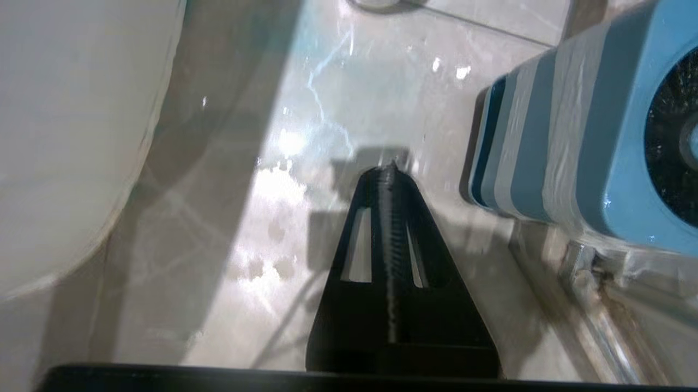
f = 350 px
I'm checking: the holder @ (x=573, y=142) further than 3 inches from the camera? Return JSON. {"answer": true}
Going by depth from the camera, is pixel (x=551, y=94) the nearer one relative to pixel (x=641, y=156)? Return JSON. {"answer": false}
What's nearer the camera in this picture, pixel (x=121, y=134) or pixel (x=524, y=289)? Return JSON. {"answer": "pixel (x=121, y=134)"}
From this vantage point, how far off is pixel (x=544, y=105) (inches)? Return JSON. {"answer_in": 7.6}
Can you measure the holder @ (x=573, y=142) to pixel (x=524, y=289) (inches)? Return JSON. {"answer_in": 7.2}
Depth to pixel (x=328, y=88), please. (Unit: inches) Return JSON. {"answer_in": 10.8}
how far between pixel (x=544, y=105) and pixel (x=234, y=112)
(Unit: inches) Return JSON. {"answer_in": 8.4}
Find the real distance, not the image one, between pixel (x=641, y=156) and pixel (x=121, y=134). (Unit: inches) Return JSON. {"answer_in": 11.3}
